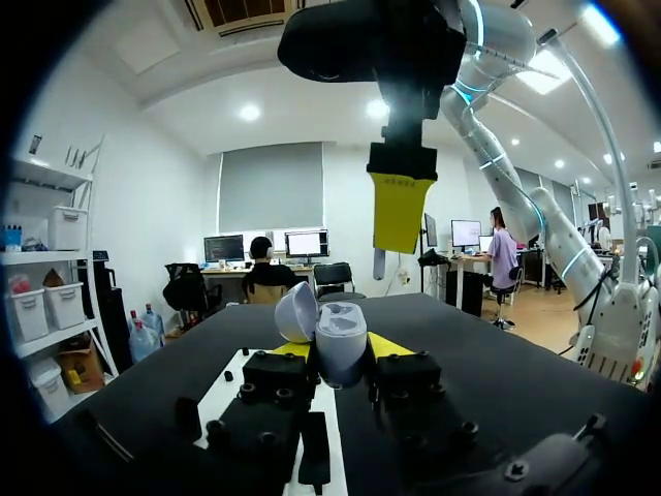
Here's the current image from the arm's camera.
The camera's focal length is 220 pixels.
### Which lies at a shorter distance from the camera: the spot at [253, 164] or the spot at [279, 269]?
The spot at [279, 269].

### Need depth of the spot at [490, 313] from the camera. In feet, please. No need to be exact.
7 feet.

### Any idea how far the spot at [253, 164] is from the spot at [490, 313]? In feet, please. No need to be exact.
12 feet.

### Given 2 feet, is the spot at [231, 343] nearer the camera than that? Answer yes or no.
Yes.

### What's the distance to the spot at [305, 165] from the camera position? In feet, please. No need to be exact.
9 feet.

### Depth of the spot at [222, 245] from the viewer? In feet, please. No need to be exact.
8 feet.

